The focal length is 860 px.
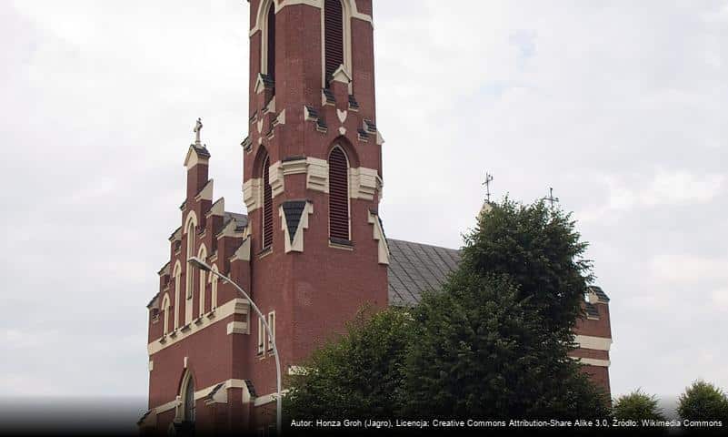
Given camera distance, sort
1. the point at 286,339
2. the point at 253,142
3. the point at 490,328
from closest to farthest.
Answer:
1. the point at 490,328
2. the point at 286,339
3. the point at 253,142

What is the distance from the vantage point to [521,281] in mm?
30844

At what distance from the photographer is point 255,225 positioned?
44.8m

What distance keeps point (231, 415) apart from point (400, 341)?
433 inches

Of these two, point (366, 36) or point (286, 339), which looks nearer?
point (286, 339)

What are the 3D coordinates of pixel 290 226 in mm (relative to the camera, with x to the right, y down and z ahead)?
(-3523, 370, 40969)

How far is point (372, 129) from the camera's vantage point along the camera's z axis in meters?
45.0

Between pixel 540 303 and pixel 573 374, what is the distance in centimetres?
272

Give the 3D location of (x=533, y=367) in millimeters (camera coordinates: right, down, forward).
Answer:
(5664, 4952, 28531)

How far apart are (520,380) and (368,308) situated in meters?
13.5

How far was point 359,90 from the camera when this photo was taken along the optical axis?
45781mm

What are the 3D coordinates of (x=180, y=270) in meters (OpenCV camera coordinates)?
(-10.79, 3.07, 50.31)

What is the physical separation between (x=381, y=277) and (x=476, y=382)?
49.6 ft

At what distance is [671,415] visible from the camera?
42344mm

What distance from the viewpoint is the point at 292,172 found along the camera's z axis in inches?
1665

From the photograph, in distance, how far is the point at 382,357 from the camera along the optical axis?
33.8 meters

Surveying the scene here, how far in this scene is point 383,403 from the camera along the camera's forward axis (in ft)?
107

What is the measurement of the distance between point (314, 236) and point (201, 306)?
9.27 m

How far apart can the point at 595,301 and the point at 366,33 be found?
22.0m

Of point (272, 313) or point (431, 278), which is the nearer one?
point (272, 313)

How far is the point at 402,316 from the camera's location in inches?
1412

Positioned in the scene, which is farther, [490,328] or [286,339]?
[286,339]

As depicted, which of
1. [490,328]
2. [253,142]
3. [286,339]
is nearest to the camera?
[490,328]
